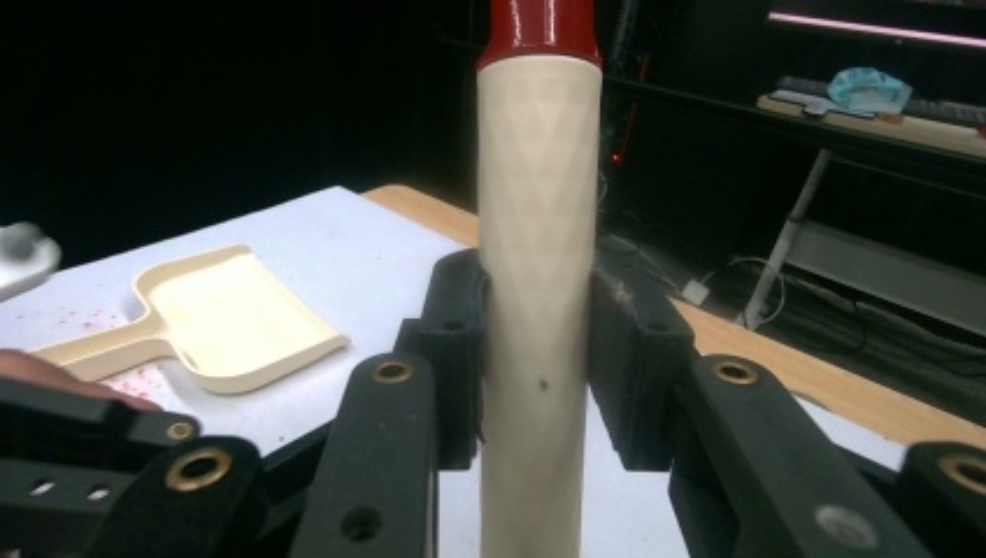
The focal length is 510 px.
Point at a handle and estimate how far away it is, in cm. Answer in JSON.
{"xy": [103, 354], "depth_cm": 32.4}
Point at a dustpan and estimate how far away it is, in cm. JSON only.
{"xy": [224, 319], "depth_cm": 39.1}
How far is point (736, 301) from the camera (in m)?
1.67
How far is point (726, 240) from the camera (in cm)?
170.6
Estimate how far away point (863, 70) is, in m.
1.08
